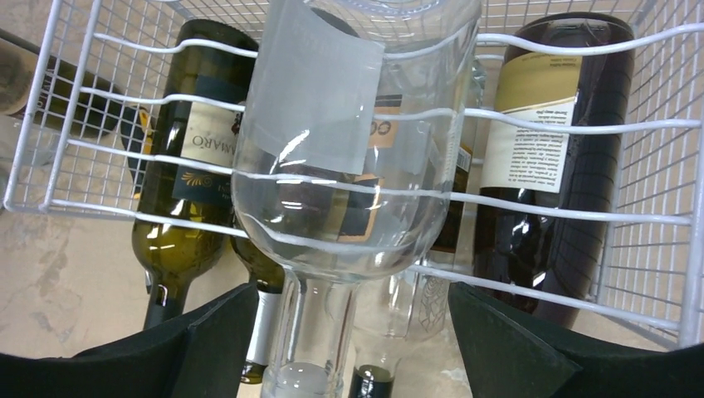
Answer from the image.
Relative to the end effector, the wine rack seen at (x=658, y=240) falls on the right.
The forward offset of the wine rack seen at (x=658, y=240) from the gripper's fingertips along the tool axis is 7.7cm.
Distance from the fingertips to the wine bottle seen at (x=549, y=170): 12.9cm.
